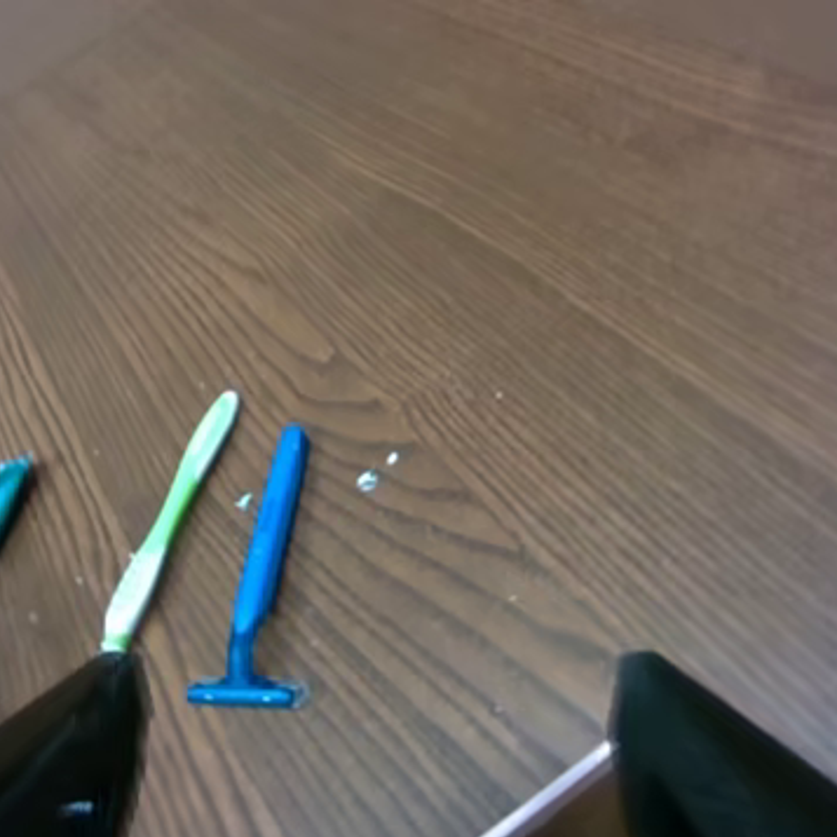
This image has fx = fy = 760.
Relative to my gripper, is the green toothbrush on the left or the right? left
How far are the gripper fingertips from the blue razor? 0.179 meters
Depth to the green toothbrush, please. 0.301 meters
